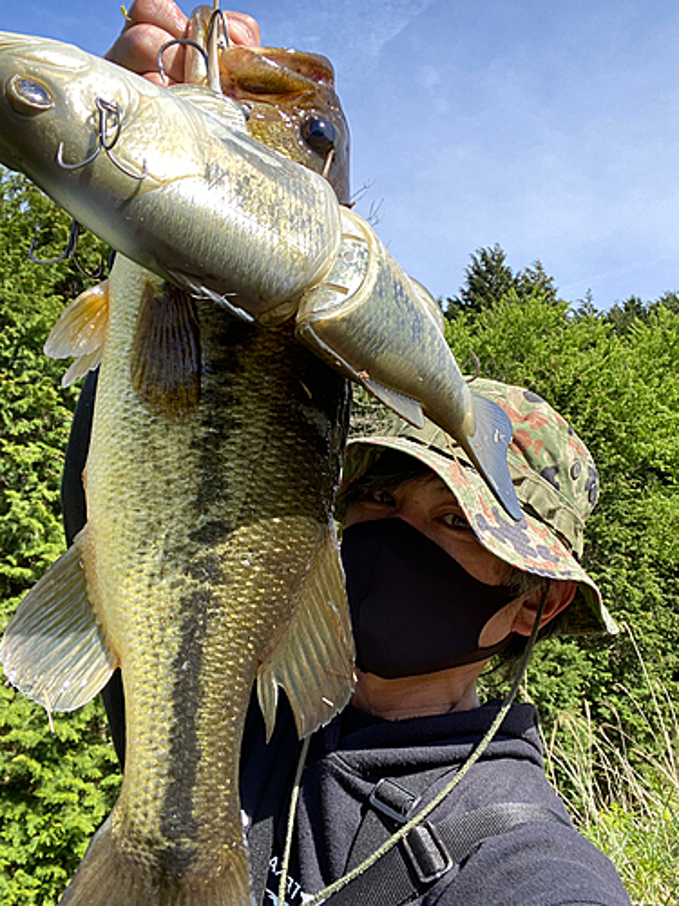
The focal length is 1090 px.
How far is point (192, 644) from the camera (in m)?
0.669
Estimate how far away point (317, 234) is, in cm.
60.2
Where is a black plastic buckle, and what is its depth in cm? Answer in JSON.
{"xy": [428, 852], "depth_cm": 75.5}
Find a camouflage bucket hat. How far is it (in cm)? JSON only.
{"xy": [535, 484], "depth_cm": 93.9}
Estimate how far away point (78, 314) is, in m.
0.699
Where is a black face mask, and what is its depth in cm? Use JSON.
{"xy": [413, 602], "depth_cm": 91.0}
